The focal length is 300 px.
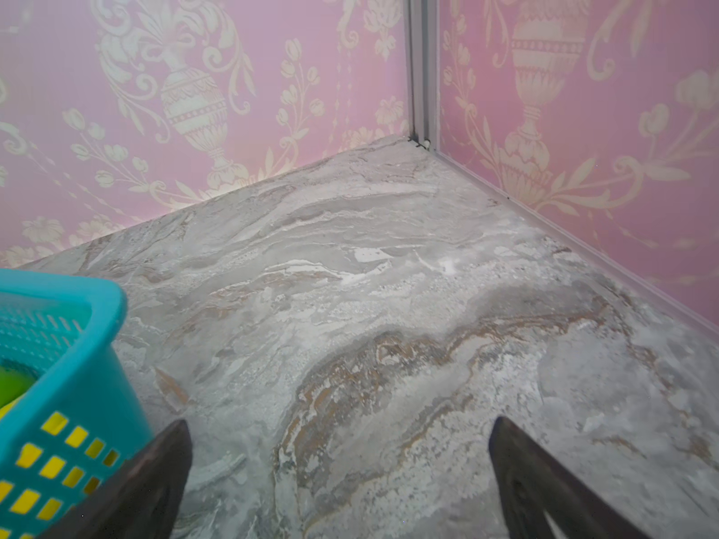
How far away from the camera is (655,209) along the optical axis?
0.25 metres

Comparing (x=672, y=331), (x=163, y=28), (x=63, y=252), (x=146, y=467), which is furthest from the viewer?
(x=63, y=252)

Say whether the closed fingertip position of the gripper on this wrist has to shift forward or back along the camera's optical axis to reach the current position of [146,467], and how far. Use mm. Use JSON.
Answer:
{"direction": "back", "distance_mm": 24}

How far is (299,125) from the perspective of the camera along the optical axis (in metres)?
0.45

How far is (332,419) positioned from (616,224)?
28.3cm

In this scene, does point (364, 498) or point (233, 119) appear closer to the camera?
point (364, 498)

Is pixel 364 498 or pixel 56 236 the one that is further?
pixel 56 236

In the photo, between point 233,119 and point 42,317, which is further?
point 233,119

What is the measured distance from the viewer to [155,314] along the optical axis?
27.4 centimetres

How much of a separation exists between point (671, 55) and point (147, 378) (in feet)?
1.38

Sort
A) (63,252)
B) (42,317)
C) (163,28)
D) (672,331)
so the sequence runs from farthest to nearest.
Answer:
1. (63,252)
2. (163,28)
3. (672,331)
4. (42,317)

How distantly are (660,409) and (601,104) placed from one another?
21.8 centimetres

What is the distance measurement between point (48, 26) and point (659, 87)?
57.5 centimetres

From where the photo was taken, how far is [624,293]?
21.2 centimetres

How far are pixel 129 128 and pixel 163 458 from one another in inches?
18.05

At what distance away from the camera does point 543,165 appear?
32.8cm

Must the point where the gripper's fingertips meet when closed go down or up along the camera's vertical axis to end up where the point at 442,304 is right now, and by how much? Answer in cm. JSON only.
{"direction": "up", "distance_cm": 2.5}

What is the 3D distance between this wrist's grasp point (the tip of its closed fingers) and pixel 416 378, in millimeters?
107

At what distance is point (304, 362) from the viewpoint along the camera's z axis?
0.21 m

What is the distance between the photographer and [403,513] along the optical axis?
0.15m

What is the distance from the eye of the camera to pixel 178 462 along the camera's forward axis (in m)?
0.09

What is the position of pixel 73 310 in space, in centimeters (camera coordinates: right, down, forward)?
(-13.7, 1.8, 13.5)

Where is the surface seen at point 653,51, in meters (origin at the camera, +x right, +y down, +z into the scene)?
(0.197, -0.138, 0.216)

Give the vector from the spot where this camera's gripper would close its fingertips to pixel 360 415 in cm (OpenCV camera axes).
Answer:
(0.8, 3.2, 8.6)

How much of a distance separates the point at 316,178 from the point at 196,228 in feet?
0.57

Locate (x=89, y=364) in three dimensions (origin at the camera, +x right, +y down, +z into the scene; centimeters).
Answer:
(-10.1, 3.3, 10.7)

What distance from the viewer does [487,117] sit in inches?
15.03
